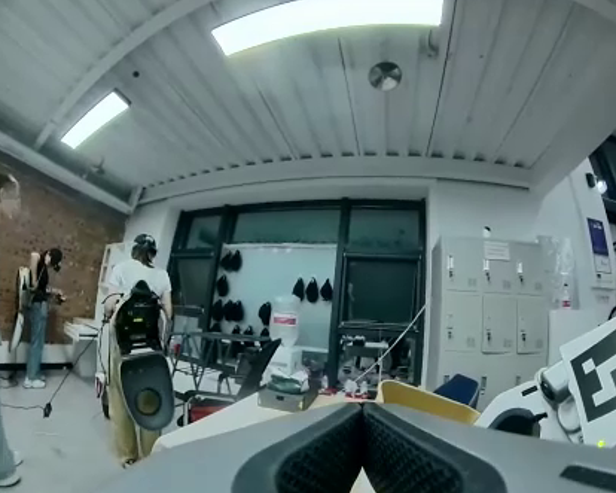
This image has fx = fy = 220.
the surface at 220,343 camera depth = 315 cm
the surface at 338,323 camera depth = 267 cm
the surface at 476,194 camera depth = 240 cm
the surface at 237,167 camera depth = 354 cm
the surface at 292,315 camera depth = 218 cm
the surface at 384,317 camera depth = 262 cm
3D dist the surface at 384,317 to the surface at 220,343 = 240 cm
